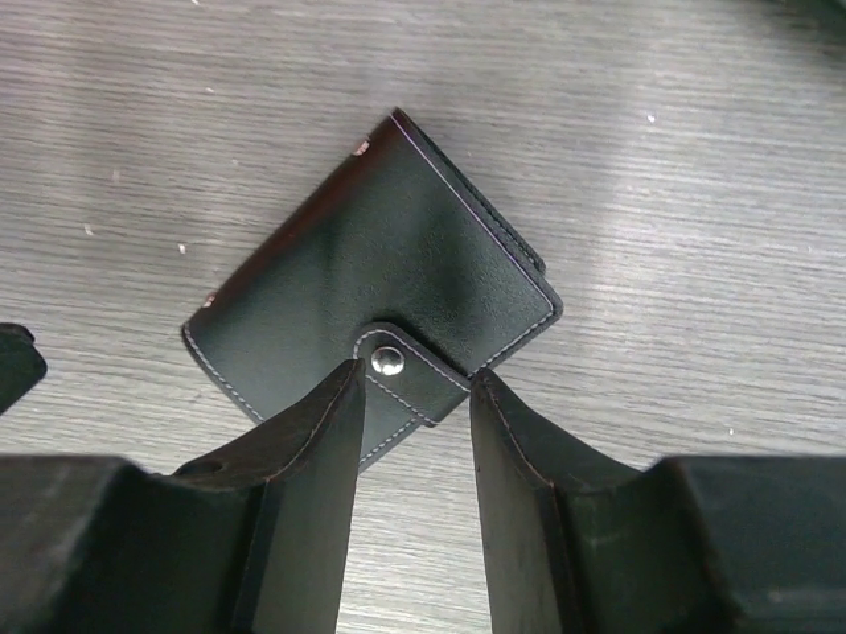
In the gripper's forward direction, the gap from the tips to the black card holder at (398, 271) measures 1 inch.
